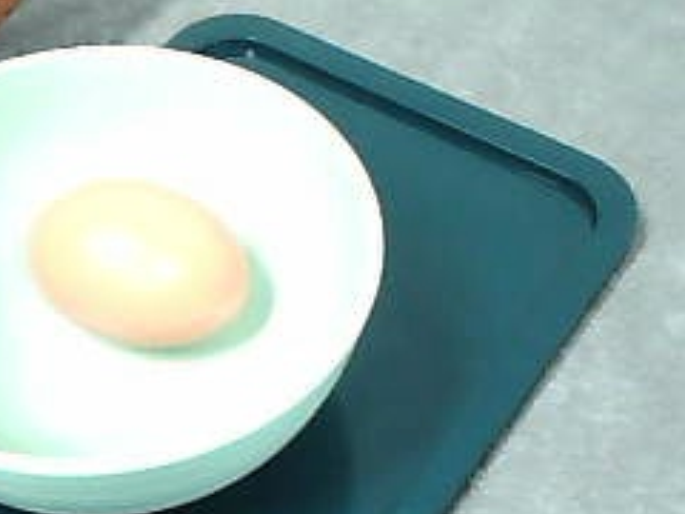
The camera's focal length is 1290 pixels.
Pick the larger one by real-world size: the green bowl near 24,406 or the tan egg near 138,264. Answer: The green bowl
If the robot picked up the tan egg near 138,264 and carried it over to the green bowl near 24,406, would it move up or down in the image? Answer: Down
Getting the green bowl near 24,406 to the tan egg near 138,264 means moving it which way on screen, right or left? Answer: Right
